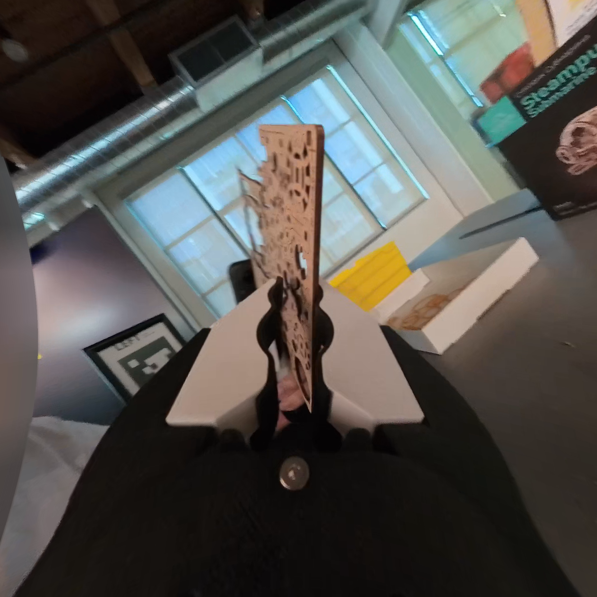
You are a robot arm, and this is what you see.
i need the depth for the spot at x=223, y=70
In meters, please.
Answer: Its depth is about 2.07m.
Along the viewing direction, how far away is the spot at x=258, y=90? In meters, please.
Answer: 2.94m from the camera.
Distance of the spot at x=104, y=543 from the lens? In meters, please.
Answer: The depth is 0.04m.
